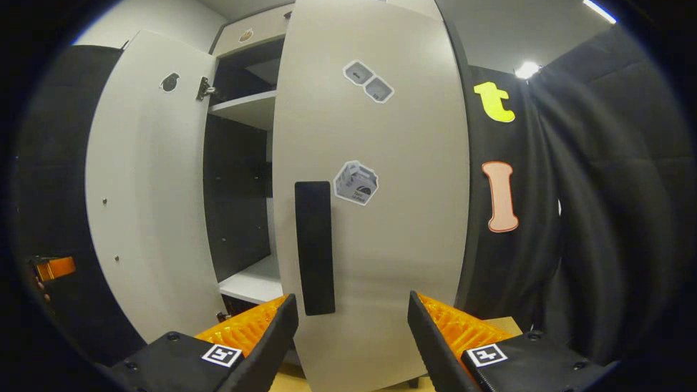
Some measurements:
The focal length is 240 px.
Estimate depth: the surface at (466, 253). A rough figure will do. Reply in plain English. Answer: About 0.28 m from the camera.
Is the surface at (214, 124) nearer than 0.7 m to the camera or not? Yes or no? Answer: yes
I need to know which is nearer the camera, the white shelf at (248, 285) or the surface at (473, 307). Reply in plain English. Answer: The closer one is the white shelf at (248, 285).
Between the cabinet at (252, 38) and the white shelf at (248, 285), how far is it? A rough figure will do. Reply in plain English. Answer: Around 0.60 m.
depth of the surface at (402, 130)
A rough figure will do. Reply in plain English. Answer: 0.28 m or so.
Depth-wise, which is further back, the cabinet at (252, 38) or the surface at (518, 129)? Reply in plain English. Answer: The surface at (518, 129) is the more distant one.
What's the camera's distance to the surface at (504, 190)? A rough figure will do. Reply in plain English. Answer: Maybe 0.72 m.
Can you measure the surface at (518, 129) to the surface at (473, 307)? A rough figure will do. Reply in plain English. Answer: I'd say 0.86 m.
